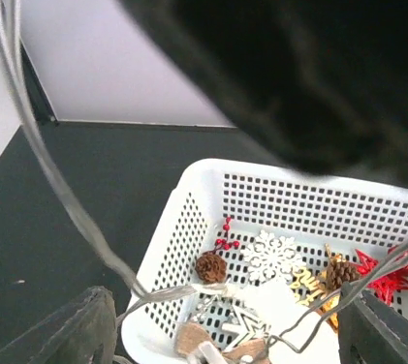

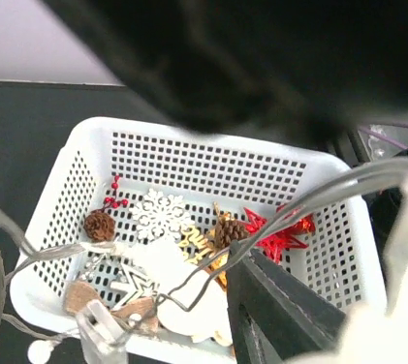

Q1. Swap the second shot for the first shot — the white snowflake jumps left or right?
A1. right

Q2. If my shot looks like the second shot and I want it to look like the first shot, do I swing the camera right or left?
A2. left

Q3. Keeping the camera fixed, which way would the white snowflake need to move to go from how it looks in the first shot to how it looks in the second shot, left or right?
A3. left

